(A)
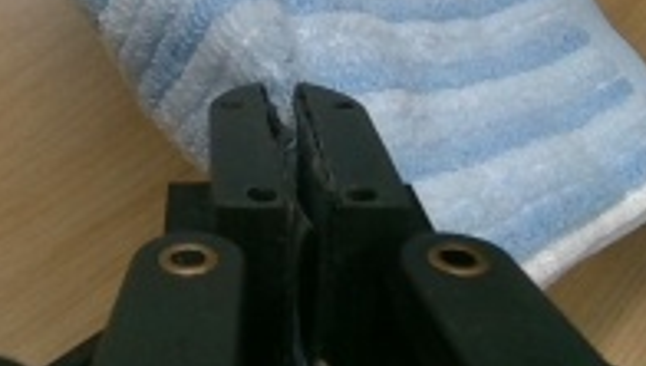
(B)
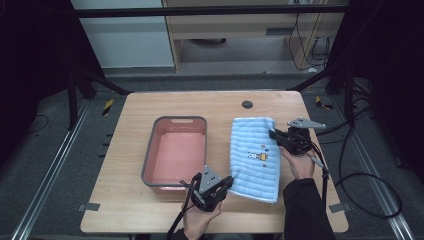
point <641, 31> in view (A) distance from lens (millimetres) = 359
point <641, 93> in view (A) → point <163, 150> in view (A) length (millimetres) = 142
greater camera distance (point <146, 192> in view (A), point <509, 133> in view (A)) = point <146, 192> in view (A)
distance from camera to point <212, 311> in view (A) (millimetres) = 65
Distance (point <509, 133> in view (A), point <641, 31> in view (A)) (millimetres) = 225
